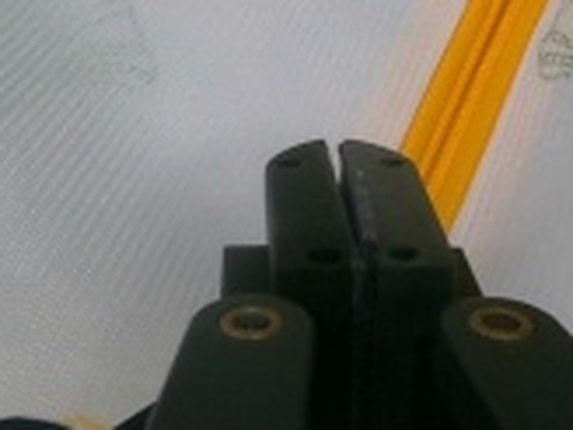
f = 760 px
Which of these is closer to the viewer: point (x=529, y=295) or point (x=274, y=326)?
point (x=274, y=326)
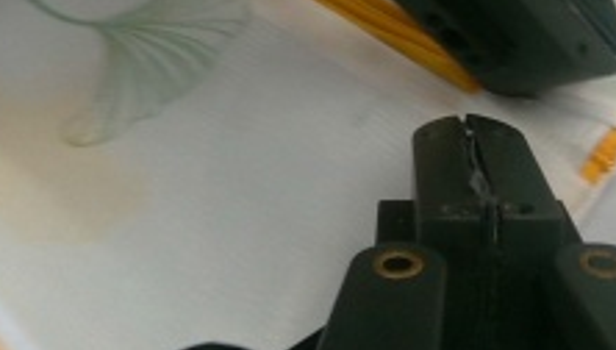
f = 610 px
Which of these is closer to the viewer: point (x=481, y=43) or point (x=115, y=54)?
point (x=481, y=43)
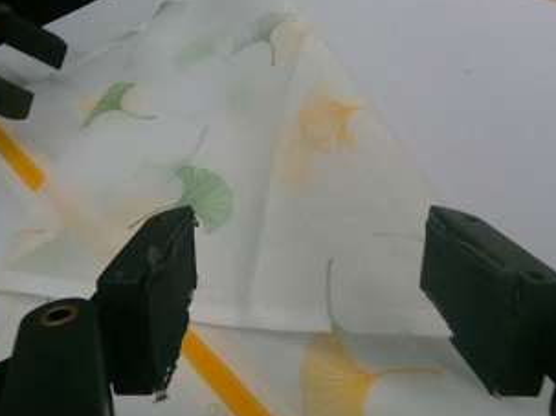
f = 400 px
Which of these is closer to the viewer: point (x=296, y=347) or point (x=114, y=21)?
point (x=296, y=347)
